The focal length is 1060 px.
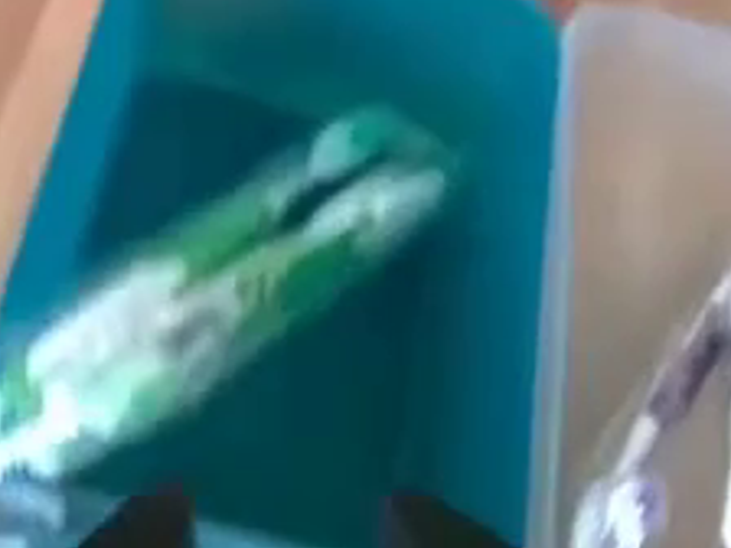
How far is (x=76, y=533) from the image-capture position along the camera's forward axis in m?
0.196

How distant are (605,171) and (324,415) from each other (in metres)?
0.137

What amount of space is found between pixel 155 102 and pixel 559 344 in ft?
0.512

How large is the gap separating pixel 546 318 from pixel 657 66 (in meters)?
0.111

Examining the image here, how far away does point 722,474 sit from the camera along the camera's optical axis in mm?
280

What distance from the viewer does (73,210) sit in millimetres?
287

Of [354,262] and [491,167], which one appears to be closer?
[354,262]

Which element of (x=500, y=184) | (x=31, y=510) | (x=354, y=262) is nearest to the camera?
(x=31, y=510)

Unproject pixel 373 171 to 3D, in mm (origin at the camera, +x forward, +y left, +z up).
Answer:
(329, -1, 31)

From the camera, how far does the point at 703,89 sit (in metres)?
0.353

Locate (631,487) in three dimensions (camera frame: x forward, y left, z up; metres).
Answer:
(0.252, -0.060, -0.049)

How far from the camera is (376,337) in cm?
32.1

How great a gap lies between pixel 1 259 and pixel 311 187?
0.308 feet

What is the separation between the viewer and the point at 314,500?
0.959ft

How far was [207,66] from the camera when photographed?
0.348 meters

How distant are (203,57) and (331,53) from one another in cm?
4.1

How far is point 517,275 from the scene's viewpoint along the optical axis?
290mm

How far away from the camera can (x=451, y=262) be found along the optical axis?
331 mm

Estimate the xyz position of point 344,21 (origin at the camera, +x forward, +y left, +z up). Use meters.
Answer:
(0.330, 0.008, 0.076)

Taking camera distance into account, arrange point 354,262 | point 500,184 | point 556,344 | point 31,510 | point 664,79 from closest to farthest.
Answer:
1. point 31,510
2. point 556,344
3. point 354,262
4. point 500,184
5. point 664,79

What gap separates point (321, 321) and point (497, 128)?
8.1 centimetres

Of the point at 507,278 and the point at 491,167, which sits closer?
the point at 507,278

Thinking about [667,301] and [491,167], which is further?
[667,301]
